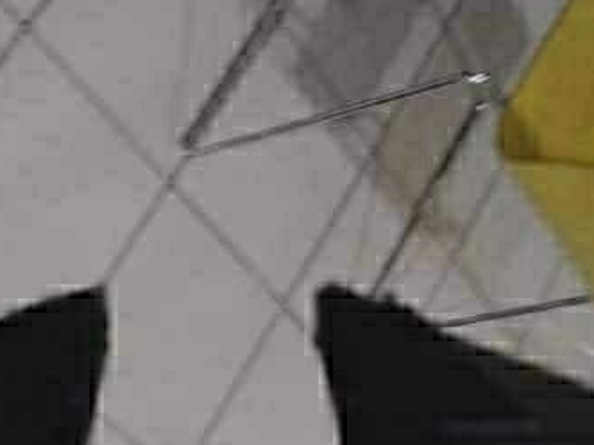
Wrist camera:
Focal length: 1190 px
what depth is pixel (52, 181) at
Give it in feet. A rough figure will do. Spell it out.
Five feet
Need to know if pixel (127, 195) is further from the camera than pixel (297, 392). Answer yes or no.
No
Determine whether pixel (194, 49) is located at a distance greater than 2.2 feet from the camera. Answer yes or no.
Yes
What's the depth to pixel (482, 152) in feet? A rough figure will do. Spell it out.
Seven feet
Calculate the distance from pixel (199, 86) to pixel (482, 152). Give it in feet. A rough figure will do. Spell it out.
Two feet
